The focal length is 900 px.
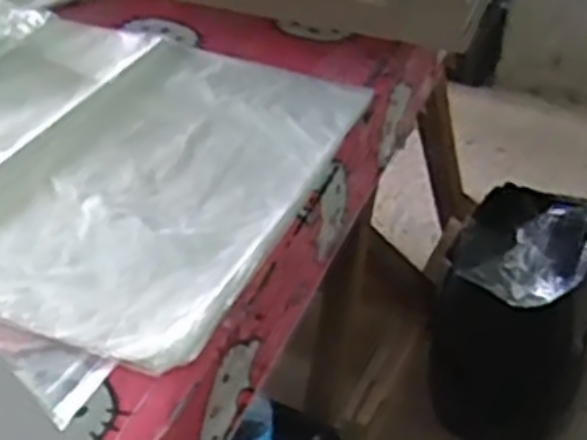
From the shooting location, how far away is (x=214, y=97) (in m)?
0.720

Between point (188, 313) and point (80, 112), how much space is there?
0.240 metres

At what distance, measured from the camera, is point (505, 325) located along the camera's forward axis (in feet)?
4.178

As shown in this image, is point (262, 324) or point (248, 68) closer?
point (262, 324)

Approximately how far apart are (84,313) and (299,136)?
215 millimetres

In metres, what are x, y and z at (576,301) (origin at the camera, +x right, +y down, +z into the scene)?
(0.396, 0.114, 1.237)

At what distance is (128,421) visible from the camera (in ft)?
1.610

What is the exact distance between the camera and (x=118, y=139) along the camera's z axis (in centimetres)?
68.9

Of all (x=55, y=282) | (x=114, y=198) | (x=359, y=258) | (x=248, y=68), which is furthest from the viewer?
(x=359, y=258)

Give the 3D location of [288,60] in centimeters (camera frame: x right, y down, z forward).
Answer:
(-0.3, -13.7, 78.0)

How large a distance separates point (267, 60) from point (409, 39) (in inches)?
4.94

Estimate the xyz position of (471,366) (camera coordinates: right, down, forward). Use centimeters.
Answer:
(27.1, 22.2, 135.0)

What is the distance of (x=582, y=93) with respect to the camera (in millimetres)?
2202

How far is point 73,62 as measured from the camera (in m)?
0.764

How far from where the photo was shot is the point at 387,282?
4.424ft

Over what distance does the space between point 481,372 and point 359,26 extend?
2.382 ft

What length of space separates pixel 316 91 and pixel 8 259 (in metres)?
0.273

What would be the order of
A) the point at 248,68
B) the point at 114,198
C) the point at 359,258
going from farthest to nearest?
the point at 359,258
the point at 248,68
the point at 114,198

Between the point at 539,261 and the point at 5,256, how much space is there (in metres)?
0.927

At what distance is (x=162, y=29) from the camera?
801mm

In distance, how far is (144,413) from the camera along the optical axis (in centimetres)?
49.0

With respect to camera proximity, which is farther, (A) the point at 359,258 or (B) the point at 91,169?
(A) the point at 359,258

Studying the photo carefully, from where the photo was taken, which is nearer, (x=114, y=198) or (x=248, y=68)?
(x=114, y=198)
